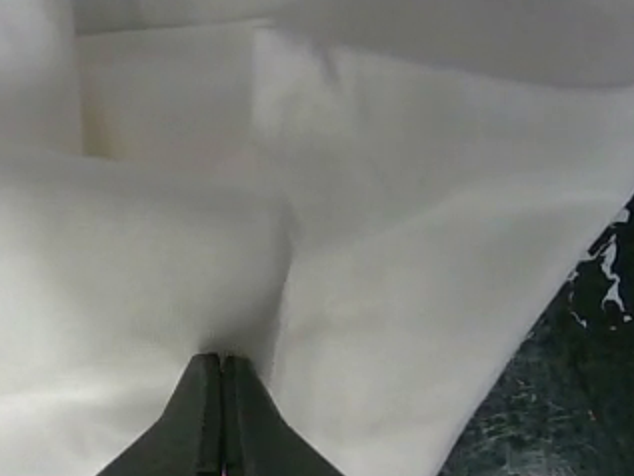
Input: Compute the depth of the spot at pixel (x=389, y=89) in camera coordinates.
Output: Maybe 15.5 cm.
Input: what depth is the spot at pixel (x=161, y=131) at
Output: The spot at pixel (x=161, y=131) sits about 15.8 cm away.
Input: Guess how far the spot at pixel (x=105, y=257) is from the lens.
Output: The depth is 14.1 cm.
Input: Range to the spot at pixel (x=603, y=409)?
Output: I'd say 18.5 cm.
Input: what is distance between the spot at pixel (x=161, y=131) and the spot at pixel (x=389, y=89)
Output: Around 4.6 cm.
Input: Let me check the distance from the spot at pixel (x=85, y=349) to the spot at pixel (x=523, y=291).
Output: I'd say 9.1 cm.
